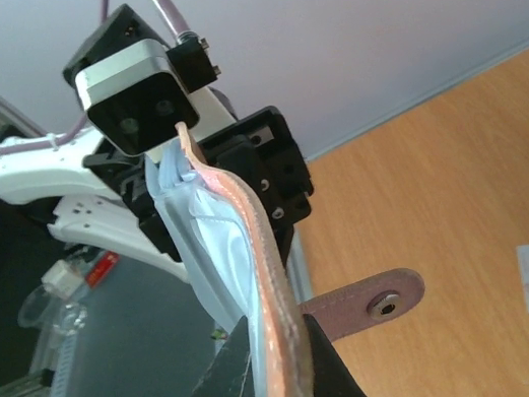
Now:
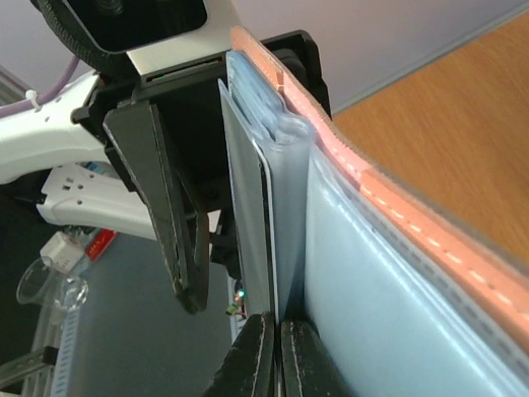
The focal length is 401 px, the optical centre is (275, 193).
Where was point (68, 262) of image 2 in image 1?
[68, 289]
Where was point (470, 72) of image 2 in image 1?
[434, 124]
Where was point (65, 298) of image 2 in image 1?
[64, 322]
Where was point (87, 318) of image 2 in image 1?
[84, 342]
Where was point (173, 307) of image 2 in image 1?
[164, 332]
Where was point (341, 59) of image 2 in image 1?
[323, 108]
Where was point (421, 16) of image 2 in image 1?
[393, 73]
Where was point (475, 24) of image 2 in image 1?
[442, 80]
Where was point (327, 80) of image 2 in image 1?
[310, 126]
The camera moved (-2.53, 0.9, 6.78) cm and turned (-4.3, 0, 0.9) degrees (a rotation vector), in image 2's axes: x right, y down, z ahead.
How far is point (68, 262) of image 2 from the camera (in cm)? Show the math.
In image 1: (68, 289)
Lens distortion: small
Corrected for the turn = (68, 289) rotated by (4.3, 0, -0.9) degrees = (72, 261)
Parallax in x = 72 - 68 = 4 px, too small to triangulate
Depth by eye ≈ 81.6 cm
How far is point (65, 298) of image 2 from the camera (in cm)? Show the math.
In image 1: (64, 322)
Lens distortion: small
Corrected for the turn = (64, 322) rotated by (4.3, 0, -0.9) degrees = (70, 293)
Parallax in x = 70 - 65 = 5 px, too small to triangulate
Depth by eye ≈ 76.4 cm
